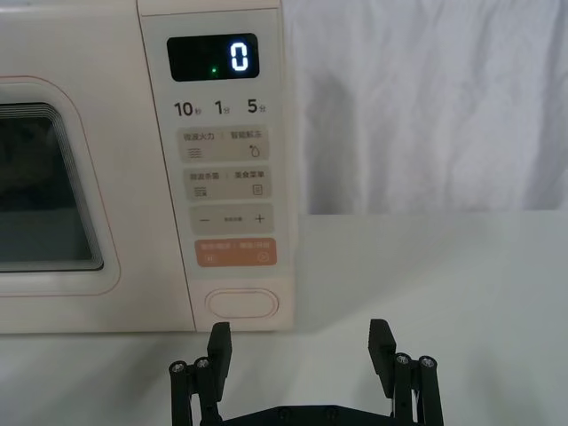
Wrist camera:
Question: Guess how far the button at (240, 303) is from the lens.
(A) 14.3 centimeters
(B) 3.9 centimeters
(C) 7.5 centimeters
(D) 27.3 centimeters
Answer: D

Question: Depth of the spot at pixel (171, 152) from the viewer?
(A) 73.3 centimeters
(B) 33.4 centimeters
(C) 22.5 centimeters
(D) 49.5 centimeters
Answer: C

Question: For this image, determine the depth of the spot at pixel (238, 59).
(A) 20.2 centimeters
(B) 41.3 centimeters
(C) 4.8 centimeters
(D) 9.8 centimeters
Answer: A

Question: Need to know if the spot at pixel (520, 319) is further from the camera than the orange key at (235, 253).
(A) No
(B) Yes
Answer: B

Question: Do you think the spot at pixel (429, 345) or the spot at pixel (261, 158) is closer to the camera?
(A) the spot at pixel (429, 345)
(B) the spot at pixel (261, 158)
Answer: B

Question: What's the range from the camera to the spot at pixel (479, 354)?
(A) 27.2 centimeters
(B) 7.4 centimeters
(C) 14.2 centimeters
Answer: A

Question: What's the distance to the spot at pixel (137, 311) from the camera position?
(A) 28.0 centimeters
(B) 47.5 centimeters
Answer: A

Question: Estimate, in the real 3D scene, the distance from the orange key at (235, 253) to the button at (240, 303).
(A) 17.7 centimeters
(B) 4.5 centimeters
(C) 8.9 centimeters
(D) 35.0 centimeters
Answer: B

